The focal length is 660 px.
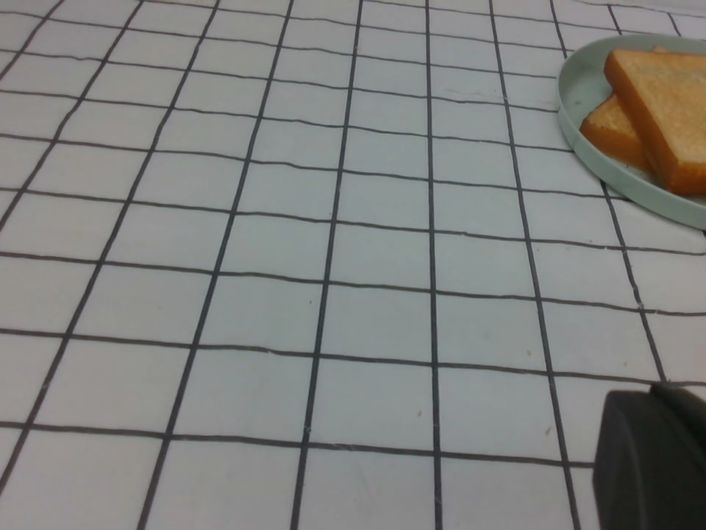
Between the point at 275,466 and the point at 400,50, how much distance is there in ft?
0.99

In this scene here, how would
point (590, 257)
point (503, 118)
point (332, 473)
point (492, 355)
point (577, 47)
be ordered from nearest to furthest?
point (332, 473), point (492, 355), point (590, 257), point (503, 118), point (577, 47)

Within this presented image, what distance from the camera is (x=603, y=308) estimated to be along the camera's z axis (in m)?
0.29

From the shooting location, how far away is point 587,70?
422 mm

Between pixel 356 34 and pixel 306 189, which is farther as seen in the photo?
pixel 356 34

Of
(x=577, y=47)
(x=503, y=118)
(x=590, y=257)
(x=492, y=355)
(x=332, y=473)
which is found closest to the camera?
(x=332, y=473)

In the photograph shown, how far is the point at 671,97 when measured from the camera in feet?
1.14

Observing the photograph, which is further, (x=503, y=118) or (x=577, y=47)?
(x=577, y=47)

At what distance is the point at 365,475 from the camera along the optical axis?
22.6 cm

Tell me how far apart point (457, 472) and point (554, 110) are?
0.841ft

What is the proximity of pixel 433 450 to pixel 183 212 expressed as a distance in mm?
160

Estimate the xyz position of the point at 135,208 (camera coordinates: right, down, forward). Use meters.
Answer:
(-0.099, -0.026, 0.312)

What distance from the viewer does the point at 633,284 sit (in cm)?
30.0

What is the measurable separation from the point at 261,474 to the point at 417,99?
253mm

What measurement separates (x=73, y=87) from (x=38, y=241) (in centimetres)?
12.2

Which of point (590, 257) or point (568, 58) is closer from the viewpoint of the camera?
point (590, 257)

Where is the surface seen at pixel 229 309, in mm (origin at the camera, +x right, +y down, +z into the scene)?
(-50, 18, 274)

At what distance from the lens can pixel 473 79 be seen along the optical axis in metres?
0.42

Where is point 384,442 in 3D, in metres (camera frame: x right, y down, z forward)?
(0.011, 0.063, 0.236)

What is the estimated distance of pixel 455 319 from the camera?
0.28 m

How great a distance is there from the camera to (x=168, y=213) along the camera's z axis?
0.31 meters

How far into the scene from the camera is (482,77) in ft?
1.39
